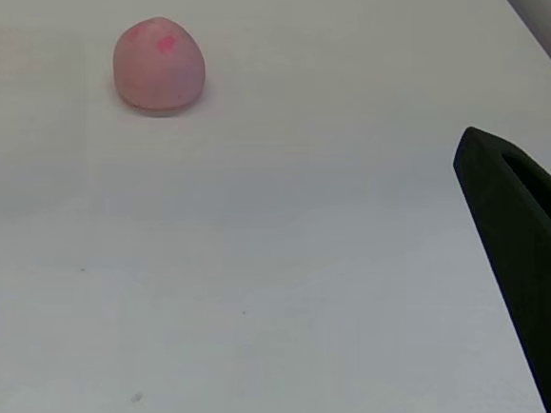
Q: closer to camera: pixel 418,275 or pixel 268,71?
A: Pixel 418,275
Q: Please tell me the depth of pixel 403,262 as seen from the camera.
A: 33.5 centimetres
Q: Quick check: how far is pixel 529,125 from pixel 268,71?
A: 17.1 centimetres
Q: Pixel 14,317 or pixel 529,125, which one's closer?
A: Pixel 14,317
Q: Estimate the camera's range to pixel 348,103.
A: 42.2 centimetres
Q: depth from camera for pixel 427,86
A: 44.5 centimetres
